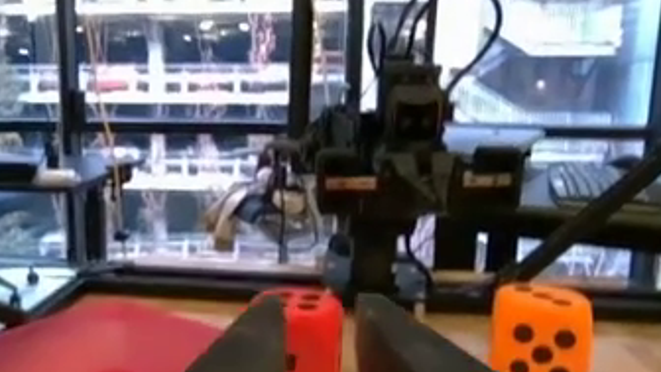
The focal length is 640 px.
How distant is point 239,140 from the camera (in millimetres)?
3075

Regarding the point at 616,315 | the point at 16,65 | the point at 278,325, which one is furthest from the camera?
the point at 16,65

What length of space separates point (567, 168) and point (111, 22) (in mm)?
2248

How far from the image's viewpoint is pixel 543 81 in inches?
122.87

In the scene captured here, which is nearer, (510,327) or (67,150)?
(510,327)

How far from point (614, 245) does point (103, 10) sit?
258.2cm

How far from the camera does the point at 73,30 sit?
297.2 cm

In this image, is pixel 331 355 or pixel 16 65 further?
pixel 16 65

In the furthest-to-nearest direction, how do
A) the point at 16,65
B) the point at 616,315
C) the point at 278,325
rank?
the point at 16,65 → the point at 616,315 → the point at 278,325

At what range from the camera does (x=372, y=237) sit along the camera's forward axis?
2.694 feet

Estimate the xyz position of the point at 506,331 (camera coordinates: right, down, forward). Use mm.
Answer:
(177, 149, 667)

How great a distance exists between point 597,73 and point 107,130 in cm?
231.7

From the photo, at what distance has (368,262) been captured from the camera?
2.725 feet

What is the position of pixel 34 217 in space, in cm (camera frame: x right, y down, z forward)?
(-148.2, 15.6, 303.3)

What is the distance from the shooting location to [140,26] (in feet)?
9.788

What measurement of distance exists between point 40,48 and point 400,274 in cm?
270.5

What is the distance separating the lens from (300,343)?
0.587 m

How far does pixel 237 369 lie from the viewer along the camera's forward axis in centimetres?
7.5

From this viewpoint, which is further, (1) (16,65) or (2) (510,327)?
(1) (16,65)

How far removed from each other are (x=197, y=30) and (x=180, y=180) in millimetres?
722

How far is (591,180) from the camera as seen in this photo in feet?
4.822

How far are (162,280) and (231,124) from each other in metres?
2.210

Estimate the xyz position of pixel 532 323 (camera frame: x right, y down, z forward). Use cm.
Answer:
(19.8, 13.8, 65.6)
